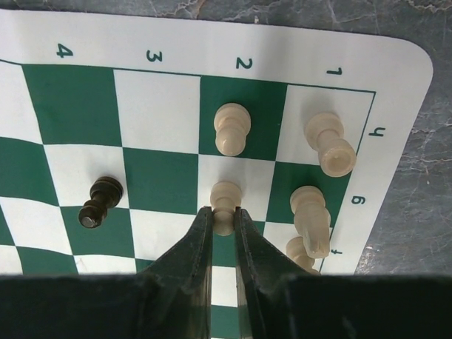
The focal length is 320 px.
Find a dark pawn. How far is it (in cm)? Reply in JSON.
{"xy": [106, 189], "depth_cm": 15.7}
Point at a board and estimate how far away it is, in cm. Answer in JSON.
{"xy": [67, 99], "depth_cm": 14.2}
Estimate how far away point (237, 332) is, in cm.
22.5
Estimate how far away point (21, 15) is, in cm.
12.5
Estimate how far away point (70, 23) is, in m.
0.13
